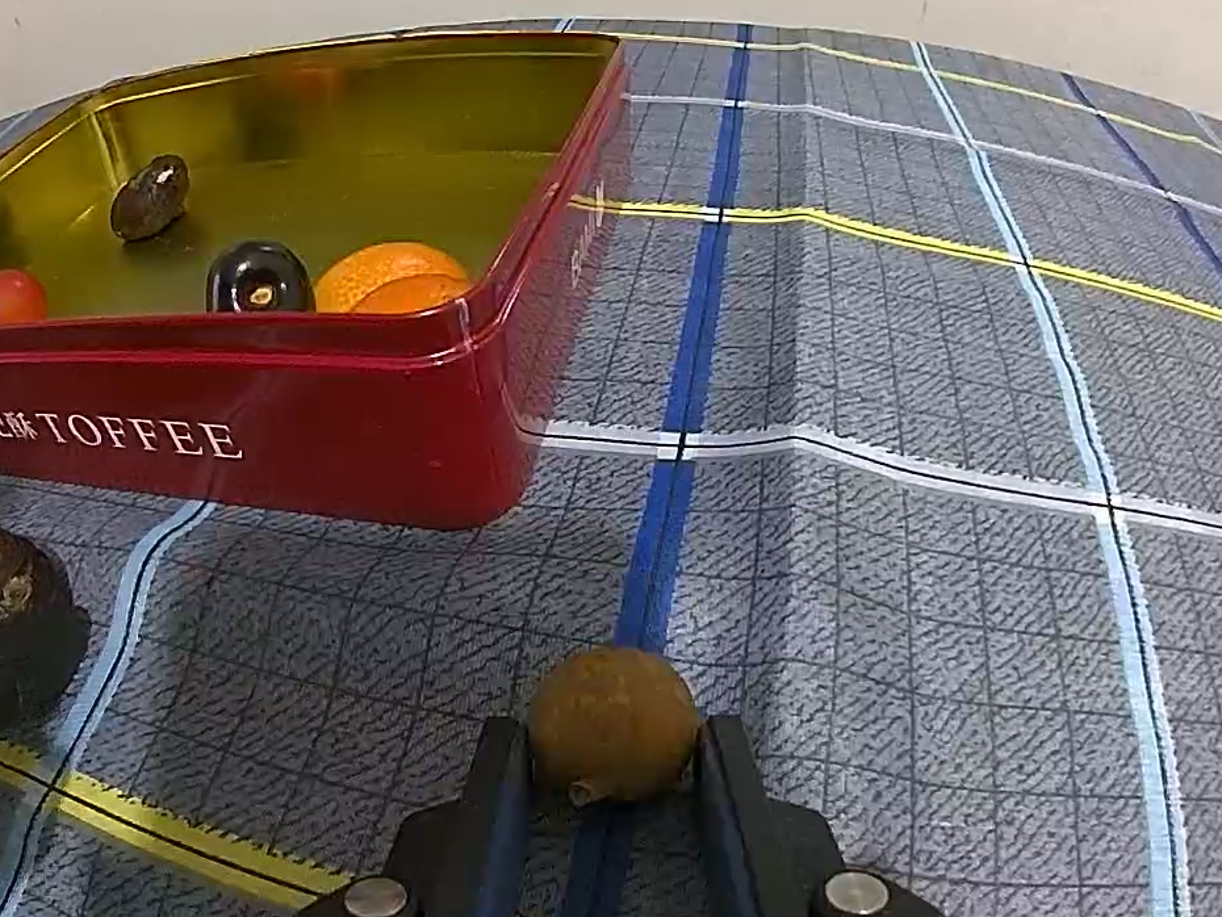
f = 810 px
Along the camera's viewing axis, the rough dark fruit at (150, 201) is 0.240 m out.
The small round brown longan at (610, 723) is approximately 0.024 m in width.
